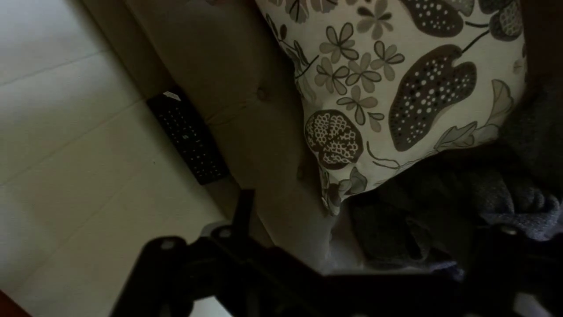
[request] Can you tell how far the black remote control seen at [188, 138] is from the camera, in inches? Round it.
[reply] 20in.
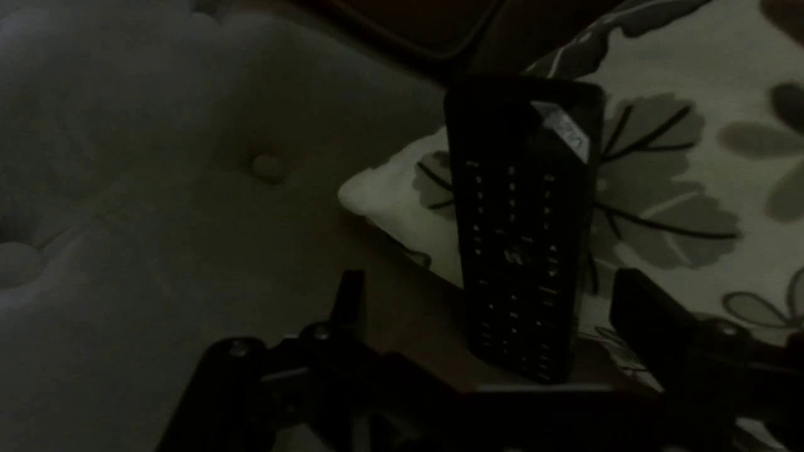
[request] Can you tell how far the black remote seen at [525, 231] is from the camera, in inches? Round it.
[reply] 8in.
